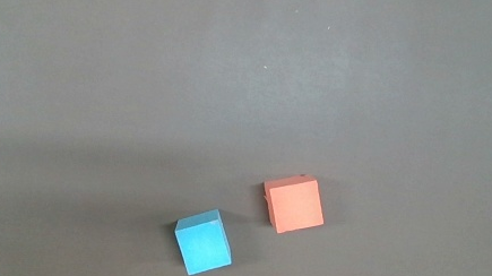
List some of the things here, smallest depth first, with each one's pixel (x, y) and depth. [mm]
1. orange cube: [294, 204], 557 mm
2. blue cube: [203, 242], 562 mm

